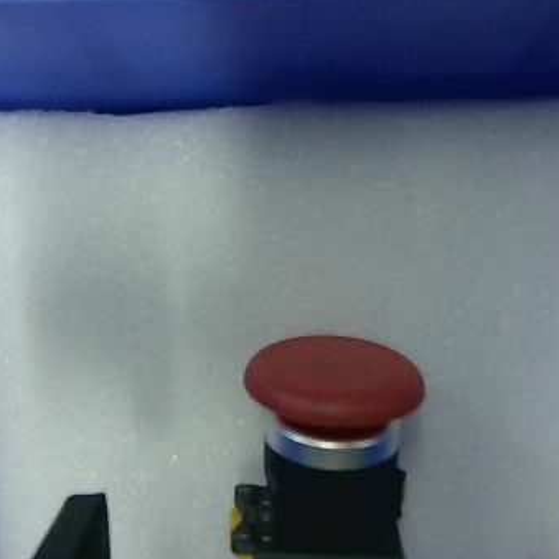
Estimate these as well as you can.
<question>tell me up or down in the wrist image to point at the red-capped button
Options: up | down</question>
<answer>up</answer>
